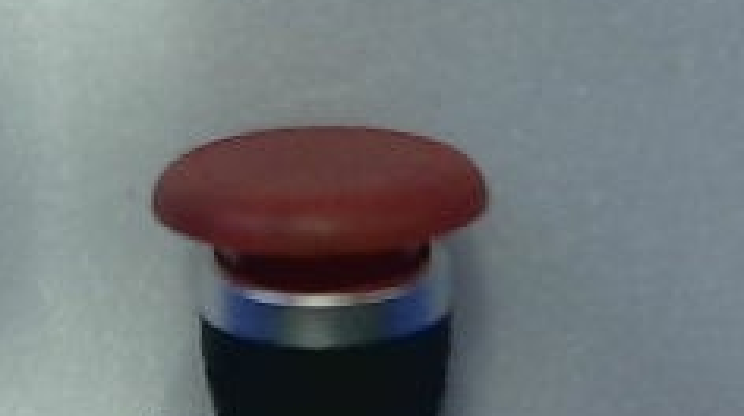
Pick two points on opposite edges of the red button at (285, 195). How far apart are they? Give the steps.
Real size ≈ 3.7 cm
Edge pixels: (156, 195), (487, 195)
Size in the image = 487 − 156 = 331 px
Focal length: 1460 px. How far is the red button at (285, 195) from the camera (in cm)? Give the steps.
Depth = focal length × real size ÷ size in the image = 1460 × 3.7 ÷ 331 = 16.3 cm
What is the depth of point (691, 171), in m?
0.188
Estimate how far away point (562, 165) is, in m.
0.189
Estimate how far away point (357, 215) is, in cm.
15.7
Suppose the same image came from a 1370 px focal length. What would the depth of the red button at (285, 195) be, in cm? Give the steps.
Depth = focal length × real size ÷ size in the image = 1370 × 3.7 ÷ 331 = 15.3 cm
